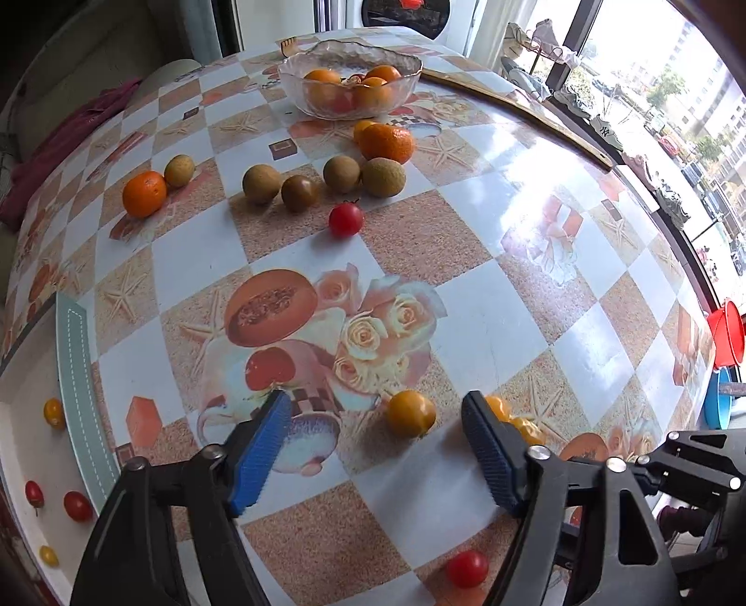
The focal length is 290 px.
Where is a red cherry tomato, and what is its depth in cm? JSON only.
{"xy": [345, 217], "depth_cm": 15.1}
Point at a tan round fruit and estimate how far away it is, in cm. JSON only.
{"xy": [384, 177], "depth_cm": 15.7}
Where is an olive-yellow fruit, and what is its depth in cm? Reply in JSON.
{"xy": [262, 182], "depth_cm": 15.2}
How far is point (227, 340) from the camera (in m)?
0.138
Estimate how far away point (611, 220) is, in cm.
19.6
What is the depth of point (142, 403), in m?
0.121
